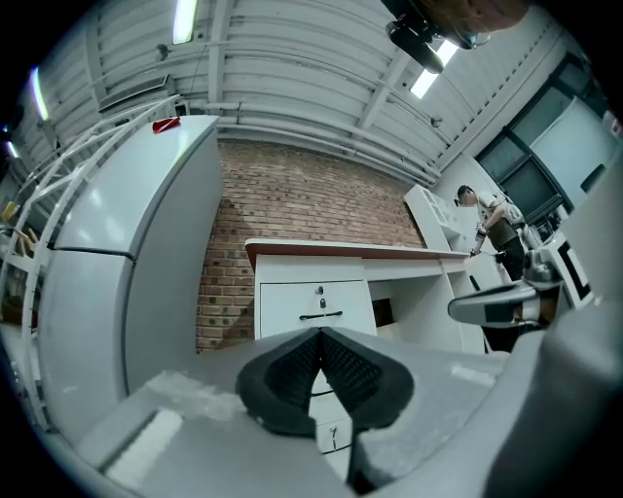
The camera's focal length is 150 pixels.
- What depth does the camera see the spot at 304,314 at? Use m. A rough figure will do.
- I'd say 0.35 m.
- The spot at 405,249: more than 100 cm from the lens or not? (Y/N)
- N
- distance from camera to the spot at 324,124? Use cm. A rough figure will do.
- Looks like 144 cm.
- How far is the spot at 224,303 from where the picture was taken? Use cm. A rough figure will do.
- That's 74 cm.
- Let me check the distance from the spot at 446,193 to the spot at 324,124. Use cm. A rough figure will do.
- About 235 cm apart.
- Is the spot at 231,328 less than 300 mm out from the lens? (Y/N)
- N
